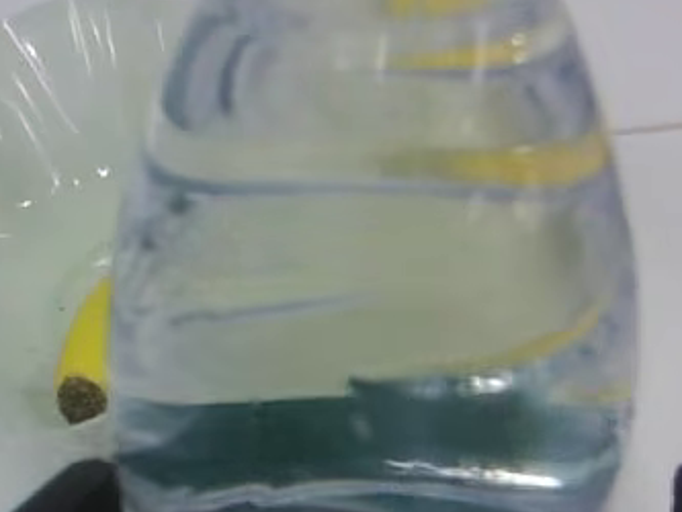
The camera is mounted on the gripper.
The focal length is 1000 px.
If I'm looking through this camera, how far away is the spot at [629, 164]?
About 371 mm

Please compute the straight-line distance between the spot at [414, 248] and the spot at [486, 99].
About 122 mm

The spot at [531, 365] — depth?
About 277 mm

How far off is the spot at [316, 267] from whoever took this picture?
About 307 mm

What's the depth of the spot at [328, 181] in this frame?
About 344 mm

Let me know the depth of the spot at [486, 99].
About 415 mm

